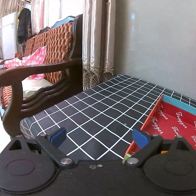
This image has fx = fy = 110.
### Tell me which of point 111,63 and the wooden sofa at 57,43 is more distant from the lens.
The wooden sofa at 57,43

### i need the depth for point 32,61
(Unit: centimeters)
89.9cm

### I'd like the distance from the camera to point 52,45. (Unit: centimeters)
79.7cm

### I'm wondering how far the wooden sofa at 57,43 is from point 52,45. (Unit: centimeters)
7.9cm

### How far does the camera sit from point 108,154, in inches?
7.5in

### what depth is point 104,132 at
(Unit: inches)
9.5in

